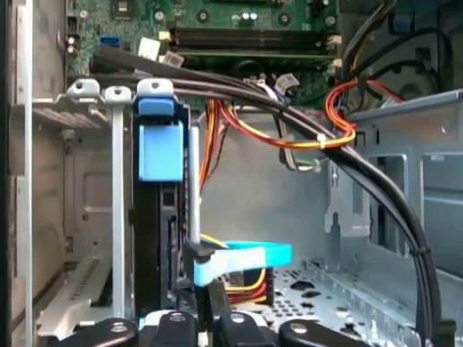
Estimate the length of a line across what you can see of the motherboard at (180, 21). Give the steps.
Actual span ~ 24.0 cm
Endpoints: (67, 21), (336, 21)
Span in pixels = 336 - 67 = 269 px
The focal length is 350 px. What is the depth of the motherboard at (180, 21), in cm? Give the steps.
Distance = focal length * actual span / span in pixels = 350 * 24.0 / 269 = 31.2 cm
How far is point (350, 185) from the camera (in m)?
0.275
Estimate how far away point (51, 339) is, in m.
0.163
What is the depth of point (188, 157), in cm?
18.0
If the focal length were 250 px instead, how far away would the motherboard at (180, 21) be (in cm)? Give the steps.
Distance = focal length * actual span / span in pixels = 250 * 24.0 / 269 = 22.3 cm
